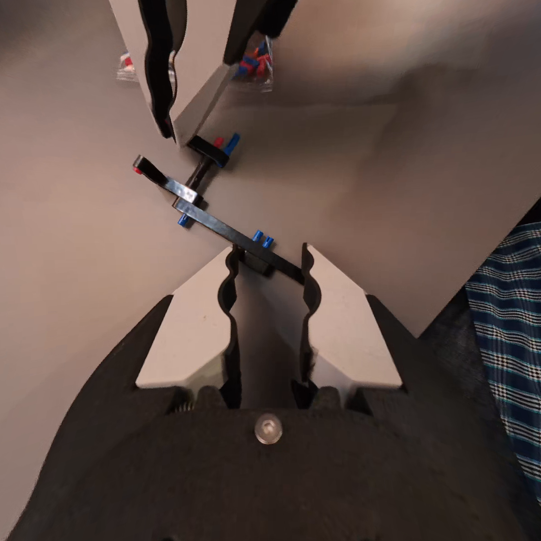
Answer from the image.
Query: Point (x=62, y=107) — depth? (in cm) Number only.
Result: 16.4
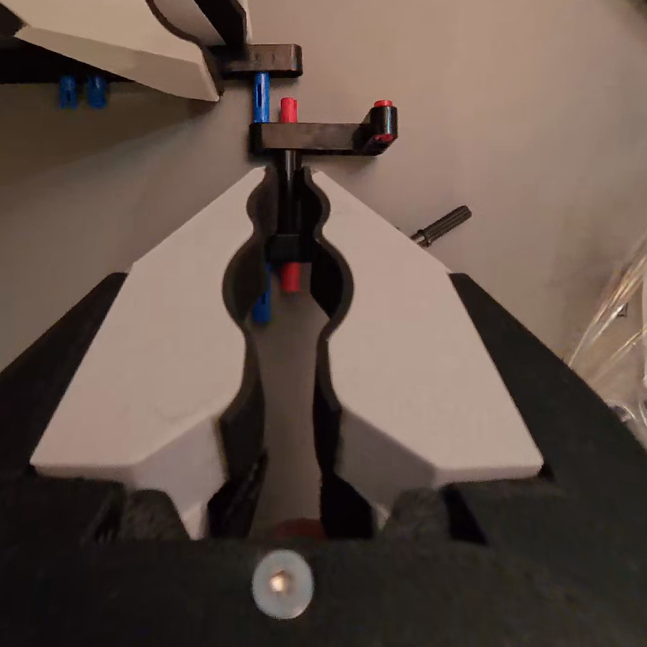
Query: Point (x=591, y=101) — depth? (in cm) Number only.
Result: 15.9
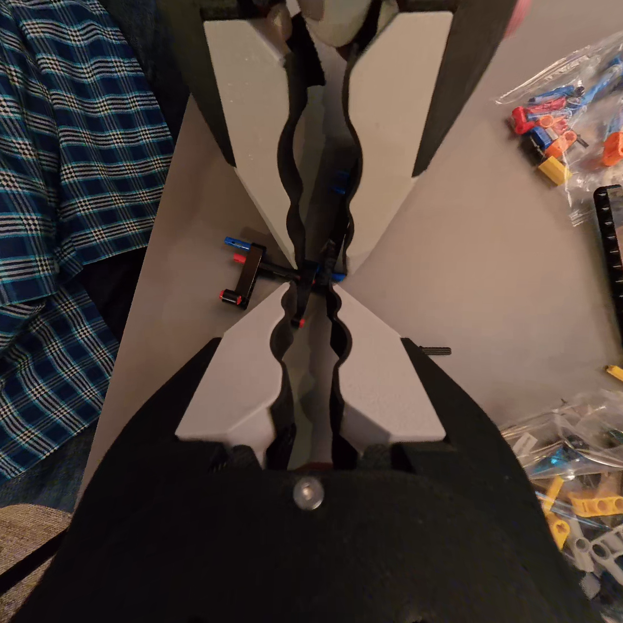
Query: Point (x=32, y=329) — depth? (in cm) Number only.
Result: 18.0
